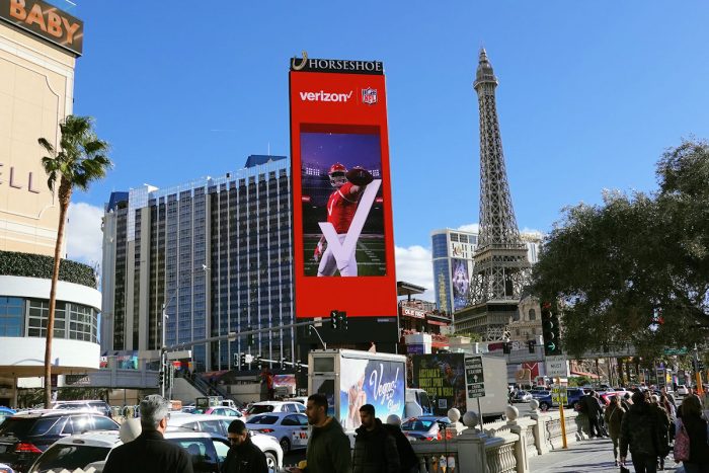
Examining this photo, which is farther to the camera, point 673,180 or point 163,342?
point 163,342

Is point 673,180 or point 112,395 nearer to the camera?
point 673,180

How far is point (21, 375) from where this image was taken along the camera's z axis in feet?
143

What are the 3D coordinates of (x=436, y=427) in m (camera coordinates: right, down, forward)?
(2.56, 6.01, 21.95)

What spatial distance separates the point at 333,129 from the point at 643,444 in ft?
226

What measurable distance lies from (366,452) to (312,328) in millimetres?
64205

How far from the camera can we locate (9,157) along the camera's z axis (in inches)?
1832

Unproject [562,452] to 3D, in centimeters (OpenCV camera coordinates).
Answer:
(666, 690, 2236)

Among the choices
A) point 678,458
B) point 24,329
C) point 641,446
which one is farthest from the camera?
point 24,329

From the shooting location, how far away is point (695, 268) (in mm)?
15469

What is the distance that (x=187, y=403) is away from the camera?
2948 inches

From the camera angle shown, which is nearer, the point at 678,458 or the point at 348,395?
the point at 678,458

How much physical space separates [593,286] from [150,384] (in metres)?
63.0

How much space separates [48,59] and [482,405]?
38.6m

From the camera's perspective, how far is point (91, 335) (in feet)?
144

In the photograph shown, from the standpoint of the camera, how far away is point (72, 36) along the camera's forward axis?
52031 mm

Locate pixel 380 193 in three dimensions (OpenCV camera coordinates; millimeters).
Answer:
(2840, -4678, 76875)

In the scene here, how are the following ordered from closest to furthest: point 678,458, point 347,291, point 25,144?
point 678,458 < point 25,144 < point 347,291

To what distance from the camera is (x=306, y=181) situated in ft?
250

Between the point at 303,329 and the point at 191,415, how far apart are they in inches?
2295

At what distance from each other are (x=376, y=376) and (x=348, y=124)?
58.0 m

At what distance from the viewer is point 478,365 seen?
650 inches

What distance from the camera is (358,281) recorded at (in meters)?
74.4
